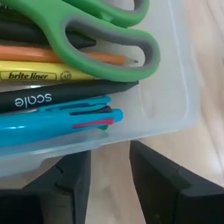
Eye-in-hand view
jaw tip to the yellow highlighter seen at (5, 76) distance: 2.5 in.
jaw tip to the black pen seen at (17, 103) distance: 2.1 in.
